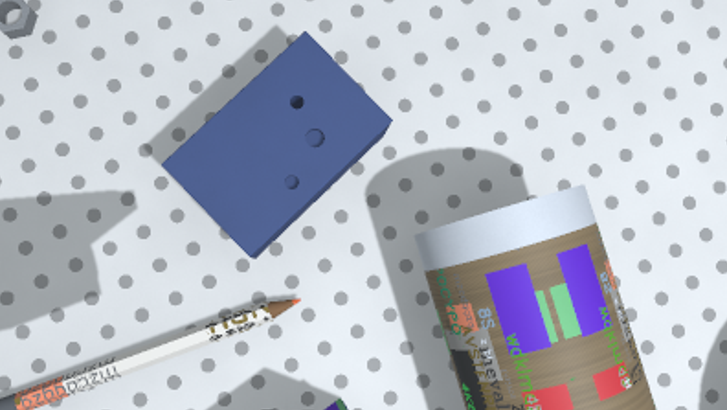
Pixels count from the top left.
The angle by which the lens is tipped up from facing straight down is 8 deg.
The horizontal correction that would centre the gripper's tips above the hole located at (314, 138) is 8.6cm.
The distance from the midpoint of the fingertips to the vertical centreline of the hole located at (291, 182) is 6.7cm.
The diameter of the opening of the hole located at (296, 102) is 0.6cm.
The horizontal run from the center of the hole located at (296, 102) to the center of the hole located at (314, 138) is 1.6cm.
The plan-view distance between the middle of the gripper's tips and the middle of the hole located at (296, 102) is 10.0cm.
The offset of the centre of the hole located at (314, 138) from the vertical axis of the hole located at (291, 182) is 2.0cm.
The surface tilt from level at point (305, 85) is 1 deg.
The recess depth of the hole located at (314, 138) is 0.3cm.
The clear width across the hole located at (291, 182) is 0.6cm.
